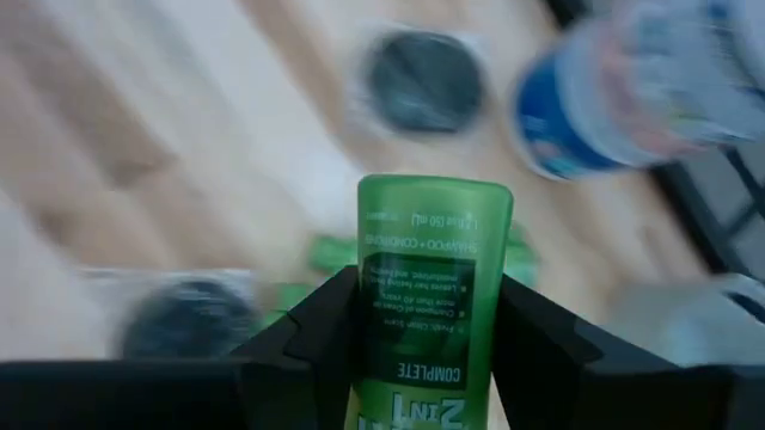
Give me the width of the dark label at pixel (415, 287), please.
2.2 cm

i need the depth for the green bottle at pixel (434, 220)
8.1 cm

Between the green bottle at pixel (434, 220) and the dark label at pixel (415, 287), what's the distance?
1.5 cm

Could you estimate how far the dark label at pixel (415, 287) is from the camera?
8.2 cm

